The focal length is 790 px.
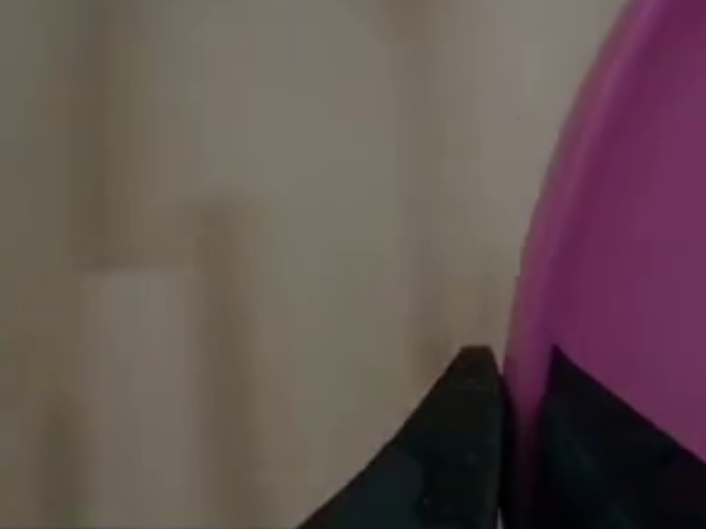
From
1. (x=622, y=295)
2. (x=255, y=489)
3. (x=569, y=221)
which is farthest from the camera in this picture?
(x=255, y=489)

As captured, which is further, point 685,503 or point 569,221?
point 569,221

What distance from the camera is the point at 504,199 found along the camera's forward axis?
0.991ft

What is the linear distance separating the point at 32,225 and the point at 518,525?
27.2cm

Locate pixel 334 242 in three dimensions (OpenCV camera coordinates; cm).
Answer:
(-0.6, -0.8, 30.6)

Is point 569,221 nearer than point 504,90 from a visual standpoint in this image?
Yes

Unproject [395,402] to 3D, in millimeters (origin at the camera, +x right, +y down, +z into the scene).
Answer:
(17, 52, 296)

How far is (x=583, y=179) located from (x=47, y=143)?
0.27 meters

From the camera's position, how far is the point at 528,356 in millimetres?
93

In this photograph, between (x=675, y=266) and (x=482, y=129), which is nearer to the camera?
(x=675, y=266)

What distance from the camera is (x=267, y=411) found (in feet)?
0.99

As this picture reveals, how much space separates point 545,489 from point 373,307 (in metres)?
0.22

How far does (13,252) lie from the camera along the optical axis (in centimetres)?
31.8

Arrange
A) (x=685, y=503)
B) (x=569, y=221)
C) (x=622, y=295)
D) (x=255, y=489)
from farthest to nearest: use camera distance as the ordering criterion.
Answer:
(x=255, y=489) → (x=622, y=295) → (x=569, y=221) → (x=685, y=503)

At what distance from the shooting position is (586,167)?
95mm

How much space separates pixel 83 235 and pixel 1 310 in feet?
0.14

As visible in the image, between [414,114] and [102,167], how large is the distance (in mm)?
124

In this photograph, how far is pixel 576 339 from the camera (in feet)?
0.37

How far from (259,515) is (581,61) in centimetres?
21.5

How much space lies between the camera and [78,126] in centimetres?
32.2

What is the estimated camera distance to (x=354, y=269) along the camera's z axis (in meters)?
0.30

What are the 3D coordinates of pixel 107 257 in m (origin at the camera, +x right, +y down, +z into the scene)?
(-0.093, -0.003, 0.314)

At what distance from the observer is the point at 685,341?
0.399 feet
